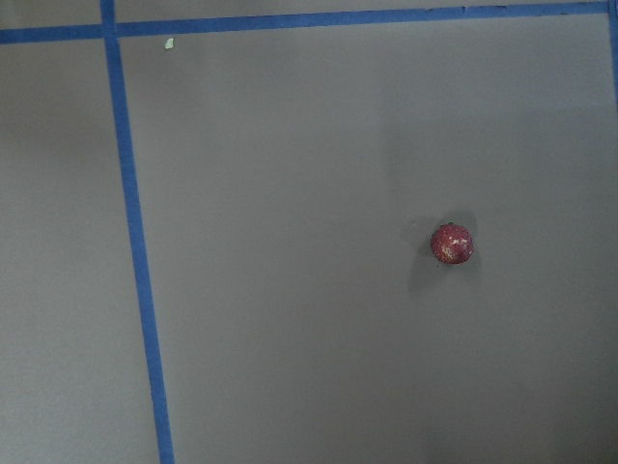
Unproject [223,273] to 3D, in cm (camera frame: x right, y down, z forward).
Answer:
(-6.3, 2.8, 32.8)

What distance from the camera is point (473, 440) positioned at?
0.364 meters

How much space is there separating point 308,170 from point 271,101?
0.187ft

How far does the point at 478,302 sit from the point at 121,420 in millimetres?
284

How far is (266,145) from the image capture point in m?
0.328

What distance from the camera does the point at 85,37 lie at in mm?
306

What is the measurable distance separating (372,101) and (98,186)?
0.677 ft

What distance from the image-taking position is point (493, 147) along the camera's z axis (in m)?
0.357

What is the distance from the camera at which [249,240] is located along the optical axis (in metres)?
0.329

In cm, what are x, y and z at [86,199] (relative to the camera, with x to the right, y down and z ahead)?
(-15.4, -2.4, 31.0)

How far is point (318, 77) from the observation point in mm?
332

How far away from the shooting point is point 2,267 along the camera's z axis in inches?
11.95

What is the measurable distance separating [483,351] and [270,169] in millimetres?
223

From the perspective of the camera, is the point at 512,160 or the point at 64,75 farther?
the point at 512,160

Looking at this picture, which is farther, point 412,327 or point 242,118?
point 412,327

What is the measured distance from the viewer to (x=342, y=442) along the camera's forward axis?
34.7 centimetres

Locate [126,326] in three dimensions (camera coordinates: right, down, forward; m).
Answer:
(-0.129, 0.065, 0.318)

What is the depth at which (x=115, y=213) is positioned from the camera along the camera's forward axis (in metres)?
0.314

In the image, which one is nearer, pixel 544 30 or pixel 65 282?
pixel 65 282

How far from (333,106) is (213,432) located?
10.11 inches

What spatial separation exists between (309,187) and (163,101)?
11.9 cm
